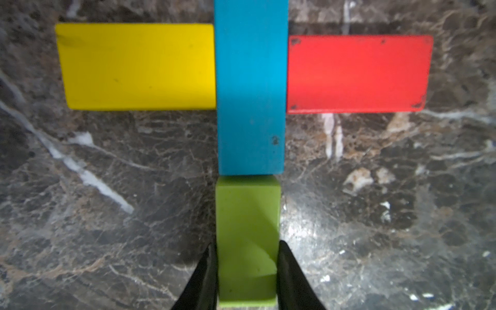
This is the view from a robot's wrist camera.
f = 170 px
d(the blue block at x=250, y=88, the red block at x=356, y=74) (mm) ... 45
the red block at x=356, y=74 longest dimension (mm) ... 60
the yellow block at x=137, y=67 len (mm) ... 60
